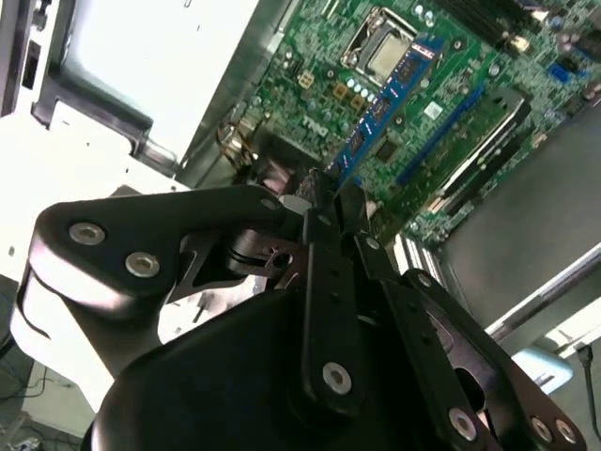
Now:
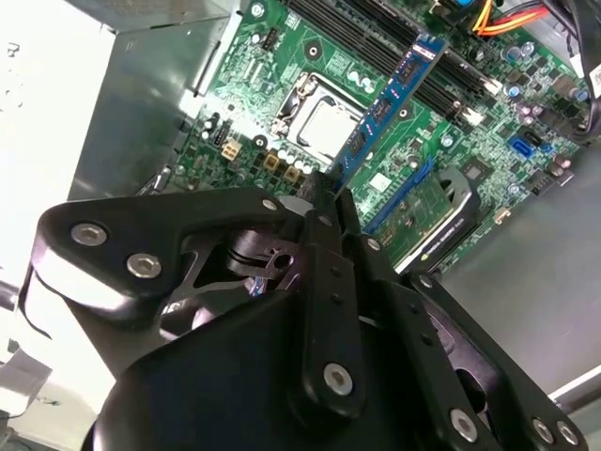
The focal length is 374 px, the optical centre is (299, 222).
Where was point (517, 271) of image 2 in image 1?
[556, 180]
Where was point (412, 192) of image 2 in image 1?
[464, 114]
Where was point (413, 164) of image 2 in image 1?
[465, 91]
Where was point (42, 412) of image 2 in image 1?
[57, 395]
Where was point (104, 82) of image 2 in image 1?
out of view
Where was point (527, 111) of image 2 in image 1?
[566, 39]
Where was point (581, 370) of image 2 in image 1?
out of view
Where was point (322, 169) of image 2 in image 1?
hidden
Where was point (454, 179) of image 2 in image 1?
[505, 95]
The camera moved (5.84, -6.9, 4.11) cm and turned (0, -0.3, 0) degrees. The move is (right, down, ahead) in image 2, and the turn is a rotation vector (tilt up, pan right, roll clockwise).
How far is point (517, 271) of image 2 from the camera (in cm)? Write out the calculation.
Same point in image 1: (556, 180)
Lens distortion: small
With the camera's turn undone = (556, 180) rotated by (0, 0.3, 0) degrees = (559, 180)
Parallax in y = 180 - 271 = -91 px
Pixels from centre = 180 - 222 = -42 px
Depth = (focal length * move down - pixels from centre * move ahead) / parallax = (374 * (-6.9) - (-42) * 4.11) / (-91) = (-2580.6 - (-172.62)) / (-91) = -2407.98 / (-91) = 26.5 cm
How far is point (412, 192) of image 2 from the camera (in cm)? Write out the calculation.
Same point in image 1: (464, 114)
Lens distortion: small
With the camera's turn undone = (464, 114) rotated by (0, 0.3, 0) degrees = (466, 114)
Parallax in y = 114 - 192 = -78 px
Pixels from centre = 114 - 222 = -108 px
Depth = (focal length * move down - pixels from centre * move ahead) / parallax = (374 * (-6.9) - (-108) * 4.11) / (-78) = (-2580.6 - (-443.88)) / (-78) = -2136.72 / (-78) = 27.4 cm
